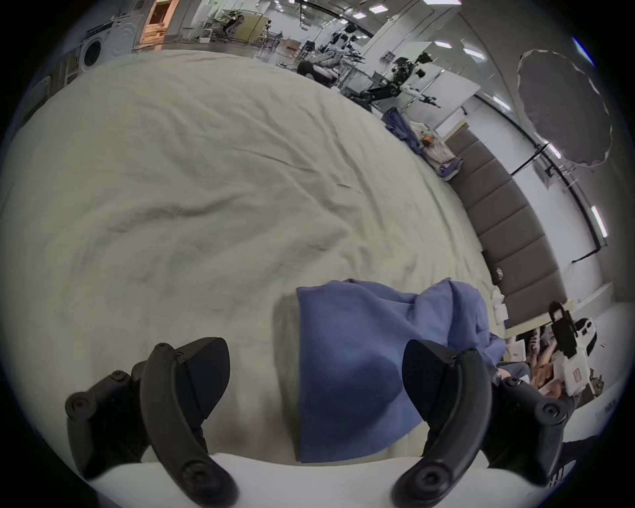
[request] What depth would a depth sensor at the camera report for the point at (418,343)?
[reply] Its depth is about 86 mm.
[request] Estimate the true distance between the point at (170,340) and the point at (251,155).
[reply] It comes to 192 mm.
[request] Tell me how far into the scene the point at (289,270) sits, measured from the camera.
[reply] Roughly 147 mm from the viewpoint.
[request] dist the point at (289,270) to the point at (275,229)?
[reply] I'd say 38 mm.
[request] Along the viewing direction, how far away is the point at (229,186)?
[reply] That's 152 mm.
